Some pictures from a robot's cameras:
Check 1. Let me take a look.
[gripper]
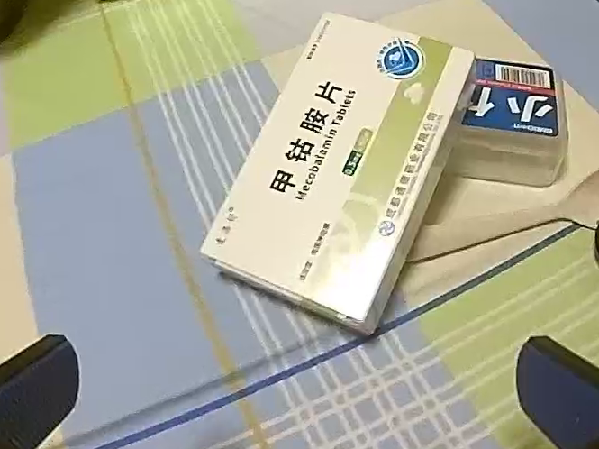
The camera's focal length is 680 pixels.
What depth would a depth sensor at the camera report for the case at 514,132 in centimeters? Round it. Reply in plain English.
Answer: About 28 centimetres from the camera.
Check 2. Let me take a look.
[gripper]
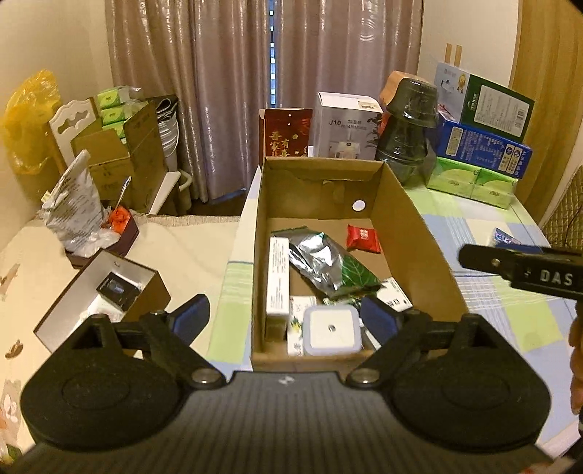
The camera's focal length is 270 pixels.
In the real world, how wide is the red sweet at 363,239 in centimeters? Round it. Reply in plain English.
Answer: Maybe 4 centimetres.
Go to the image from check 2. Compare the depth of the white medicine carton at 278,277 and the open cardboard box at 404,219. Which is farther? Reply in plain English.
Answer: The open cardboard box.
